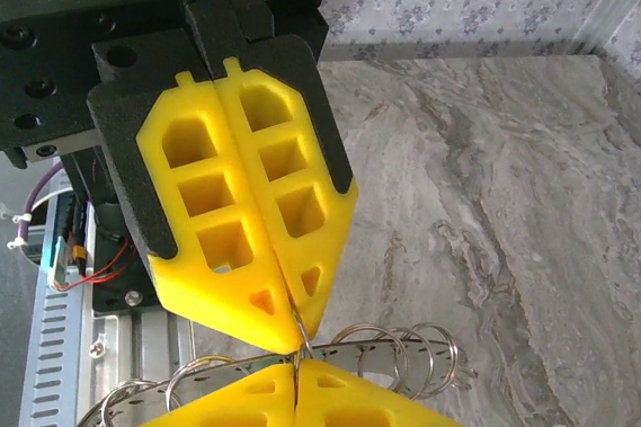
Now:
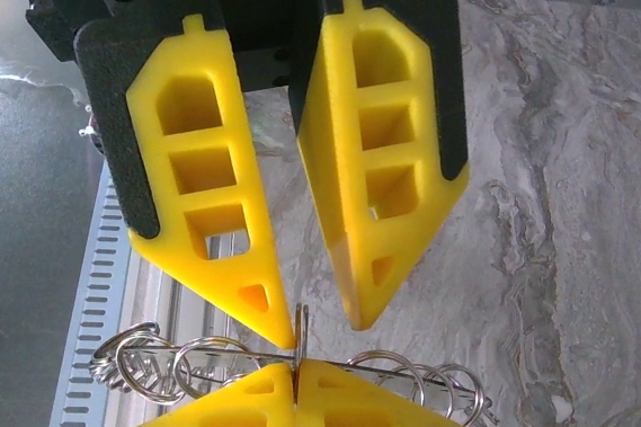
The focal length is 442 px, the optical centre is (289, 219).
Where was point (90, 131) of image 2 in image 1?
[20, 242]
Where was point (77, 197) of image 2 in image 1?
[10, 316]
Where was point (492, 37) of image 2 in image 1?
[404, 94]
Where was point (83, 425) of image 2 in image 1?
out of view
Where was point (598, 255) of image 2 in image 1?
[553, 272]
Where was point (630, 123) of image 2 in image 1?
[543, 149]
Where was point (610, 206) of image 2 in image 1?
[548, 225]
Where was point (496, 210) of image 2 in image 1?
[448, 248]
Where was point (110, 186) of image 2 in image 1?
[49, 296]
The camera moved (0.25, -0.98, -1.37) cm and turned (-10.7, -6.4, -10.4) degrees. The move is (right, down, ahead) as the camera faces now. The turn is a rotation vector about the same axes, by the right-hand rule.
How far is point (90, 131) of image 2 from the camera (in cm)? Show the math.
Same point in image 1: (20, 242)
Lens distortion: small
Without the rotation = (20, 242) rotated by (10.7, 6.4, 10.4) degrees = (87, 118)
Disparity in y = 118 - 131 = -13 px
Pixels from centre = 118 - 219 = -101 px
Depth = (focal length * move down - pixels from centre * move ahead) / disparity = (442 * (-0.98) - (-101) * (-1.37)) / (-13) = (-433.16 - 138.37) / (-13) = -571.53 / (-13) = 44.0 cm
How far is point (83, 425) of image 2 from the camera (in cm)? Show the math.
Same point in image 1: out of view, so can't triangulate
Estimated depth: about 33.5 cm
